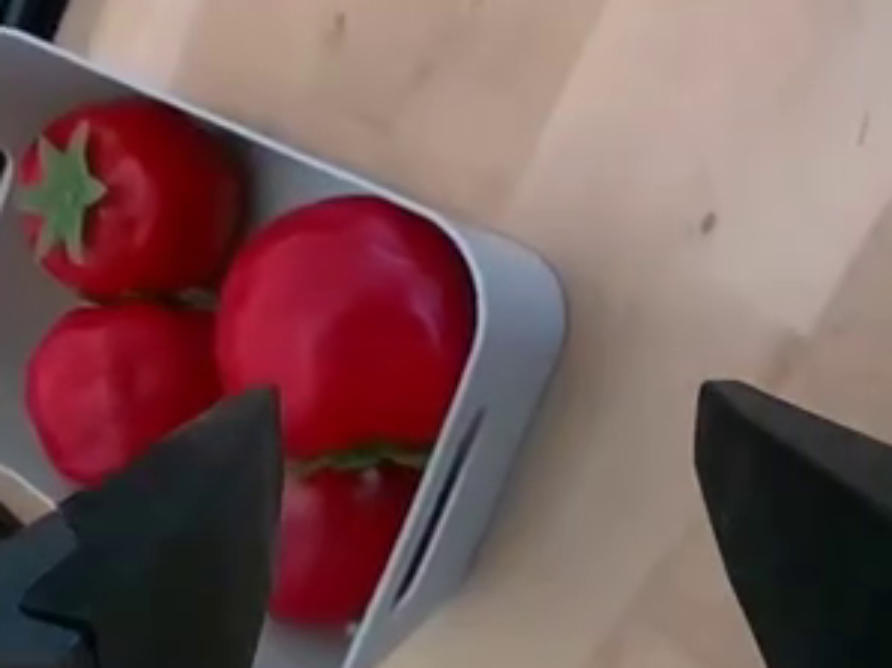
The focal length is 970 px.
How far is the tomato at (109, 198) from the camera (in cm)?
29.8
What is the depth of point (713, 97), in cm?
26.6
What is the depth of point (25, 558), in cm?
6.6
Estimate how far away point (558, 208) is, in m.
0.286
